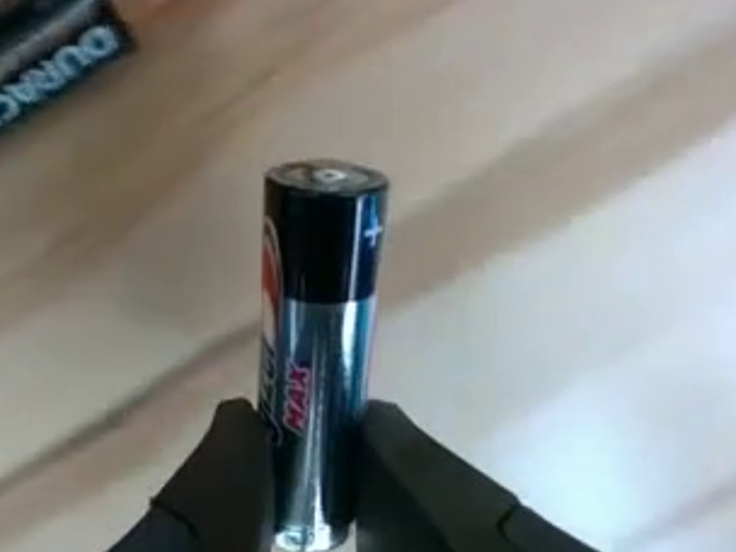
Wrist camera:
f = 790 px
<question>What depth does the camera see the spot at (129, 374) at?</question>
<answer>Somewhere near 12.1 cm.</answer>
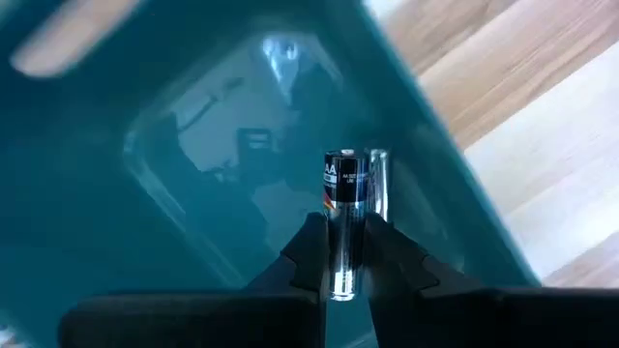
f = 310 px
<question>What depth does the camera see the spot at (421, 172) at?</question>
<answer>Somewhere near 15.8 cm.</answer>
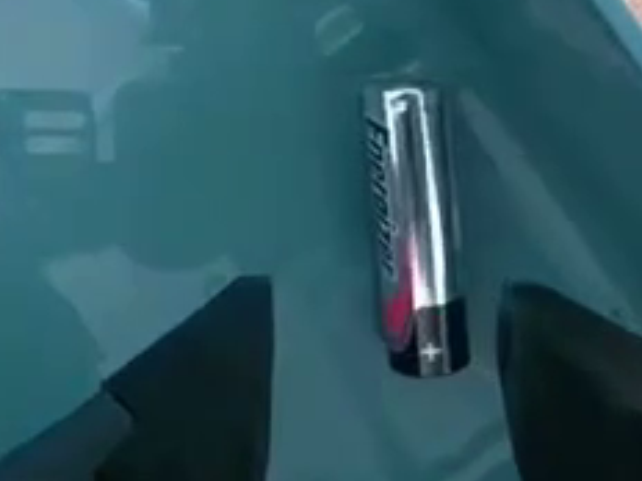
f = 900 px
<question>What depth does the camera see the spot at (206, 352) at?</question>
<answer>Somewhere near 8.3 cm.</answer>
